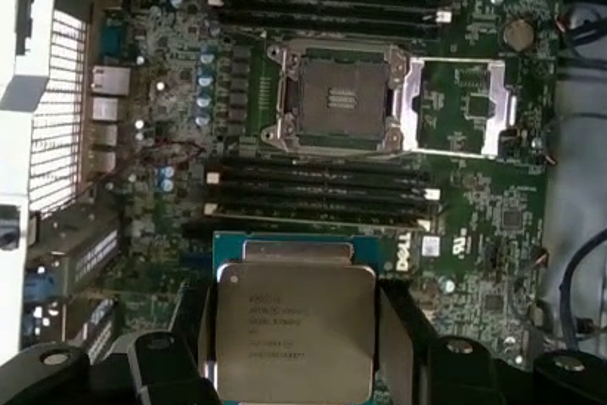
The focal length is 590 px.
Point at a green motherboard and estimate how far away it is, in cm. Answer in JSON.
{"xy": [325, 98], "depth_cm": 39.0}
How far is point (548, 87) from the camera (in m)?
0.392
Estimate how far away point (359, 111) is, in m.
0.390
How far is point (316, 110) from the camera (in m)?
0.391
